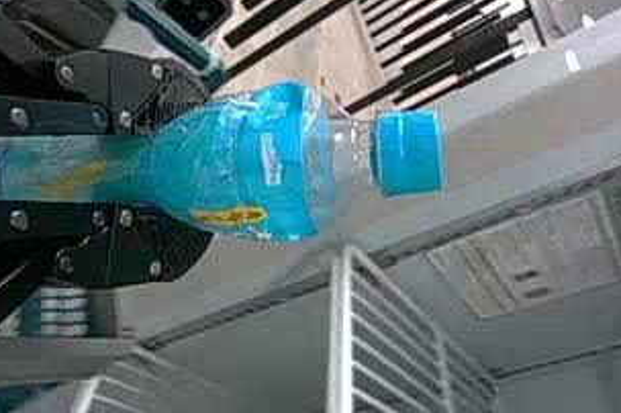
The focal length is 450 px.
Determine whether the blue cap at pixel 407,148 is wider than 4cm. Yes or no?
Answer:
No.
